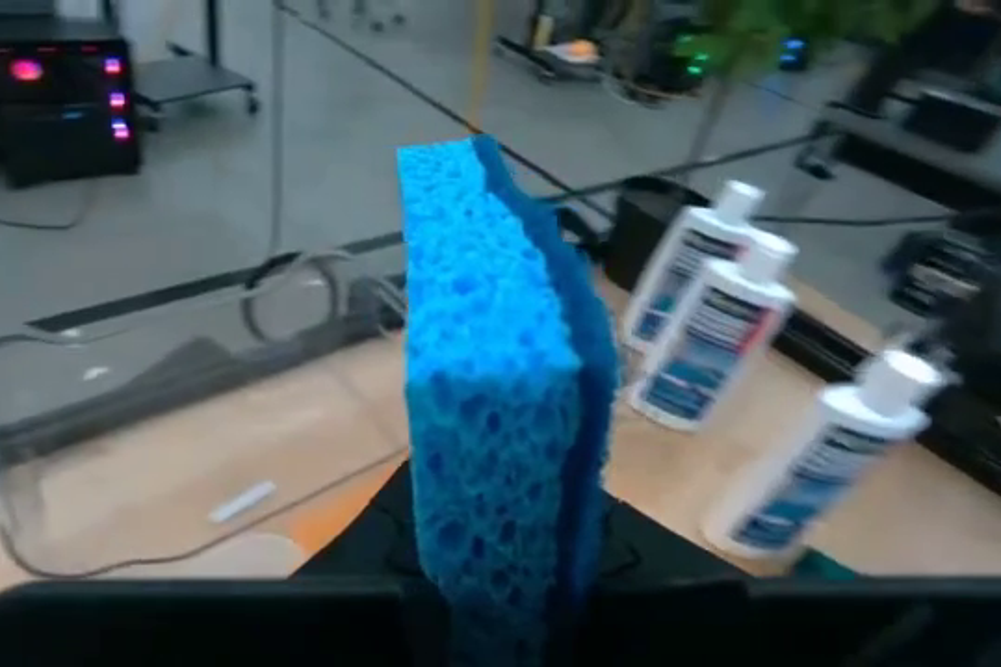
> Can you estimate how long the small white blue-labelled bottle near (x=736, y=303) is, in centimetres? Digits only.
17.7
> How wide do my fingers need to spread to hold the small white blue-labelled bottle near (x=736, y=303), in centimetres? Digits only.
7.3
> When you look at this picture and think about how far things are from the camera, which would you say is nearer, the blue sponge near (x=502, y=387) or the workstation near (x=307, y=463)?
blue sponge
